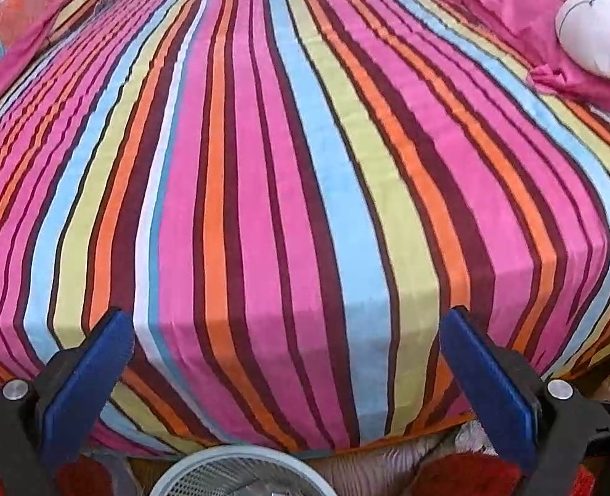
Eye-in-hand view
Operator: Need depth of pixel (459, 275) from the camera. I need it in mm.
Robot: 253mm
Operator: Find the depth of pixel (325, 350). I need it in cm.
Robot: 26.4cm
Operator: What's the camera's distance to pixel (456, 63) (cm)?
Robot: 42.1cm
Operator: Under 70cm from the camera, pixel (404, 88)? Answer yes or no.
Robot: yes
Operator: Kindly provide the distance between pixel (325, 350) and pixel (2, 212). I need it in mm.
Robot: 375mm
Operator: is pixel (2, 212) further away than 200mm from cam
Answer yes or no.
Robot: yes
